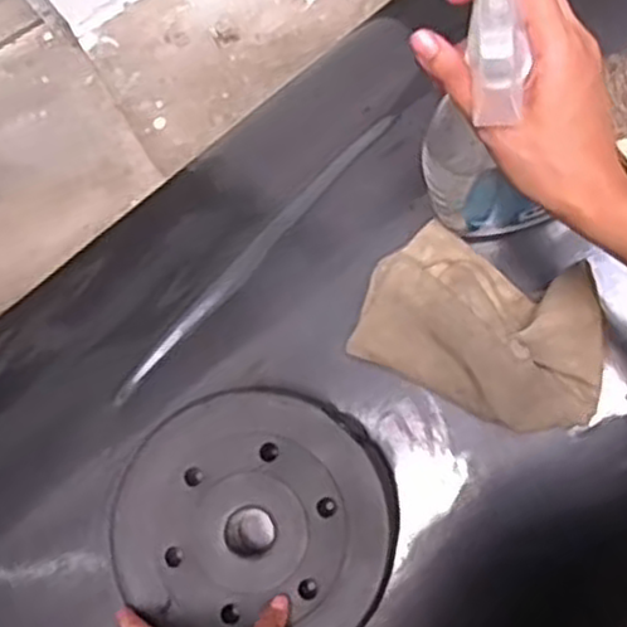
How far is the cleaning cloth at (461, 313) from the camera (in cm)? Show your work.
Opposite edges: (364, 295), (605, 366)
Actual size ≈ 15.4 cm
Apparent size = √((605 − 364)² + (366 − 295)²) = 251 px
Focal length ≈ 900 px
Depth = focal length × actual size / apparent size = 900 × 15.4 / 251 = 55.2 cm
